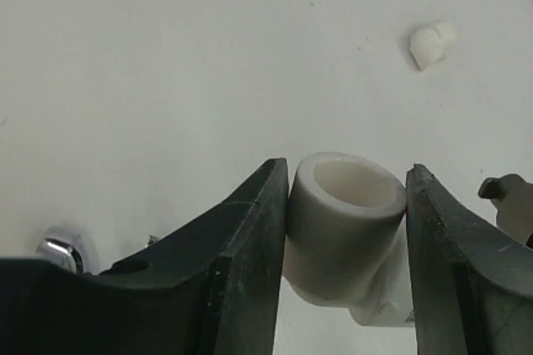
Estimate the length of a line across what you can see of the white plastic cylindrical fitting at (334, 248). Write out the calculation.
Physical span ≈ 4.4 cm
Opposite edges: (319, 305), (359, 157)
Apparent span = √((359 − 319)² + (305 − 157)²) = 153 px
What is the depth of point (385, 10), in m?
0.59
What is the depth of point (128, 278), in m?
0.07
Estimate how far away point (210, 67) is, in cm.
44.5
